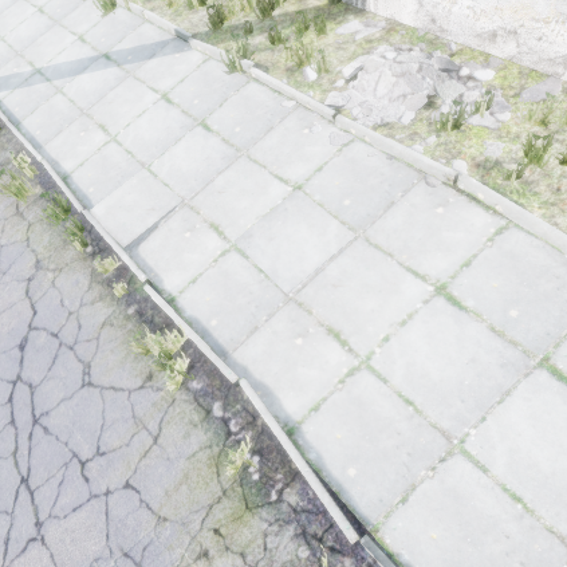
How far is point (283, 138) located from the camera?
18.5 ft

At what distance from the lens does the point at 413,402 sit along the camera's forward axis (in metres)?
3.81

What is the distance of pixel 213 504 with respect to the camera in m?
3.68

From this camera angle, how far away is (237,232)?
507 centimetres

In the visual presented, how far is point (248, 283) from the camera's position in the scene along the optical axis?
185 inches

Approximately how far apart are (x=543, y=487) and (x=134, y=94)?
7122 mm

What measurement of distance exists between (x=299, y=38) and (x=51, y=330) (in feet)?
16.1

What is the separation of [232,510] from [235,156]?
4174 mm

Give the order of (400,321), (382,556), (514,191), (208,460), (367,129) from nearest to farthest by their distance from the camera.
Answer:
(382,556), (208,460), (400,321), (514,191), (367,129)

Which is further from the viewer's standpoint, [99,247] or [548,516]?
[99,247]

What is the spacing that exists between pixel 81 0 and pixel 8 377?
312 inches

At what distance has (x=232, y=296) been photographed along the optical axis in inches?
184

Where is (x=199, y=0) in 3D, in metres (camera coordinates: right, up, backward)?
(-1.47, 4.76, -7.42)

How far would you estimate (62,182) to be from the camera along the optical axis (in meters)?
5.93

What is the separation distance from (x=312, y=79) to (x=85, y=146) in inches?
138

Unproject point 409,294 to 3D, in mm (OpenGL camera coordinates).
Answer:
(1189, -117, -4300)

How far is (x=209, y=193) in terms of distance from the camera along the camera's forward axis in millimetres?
5446

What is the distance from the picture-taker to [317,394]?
3993mm

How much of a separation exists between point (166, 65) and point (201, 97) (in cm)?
117

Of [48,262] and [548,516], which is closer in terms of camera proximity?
[548,516]

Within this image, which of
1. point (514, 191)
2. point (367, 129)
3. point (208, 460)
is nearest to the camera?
point (208, 460)

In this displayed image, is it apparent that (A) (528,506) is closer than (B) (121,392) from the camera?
Yes

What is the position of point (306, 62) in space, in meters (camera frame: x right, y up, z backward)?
(0.27, 3.02, -6.14)
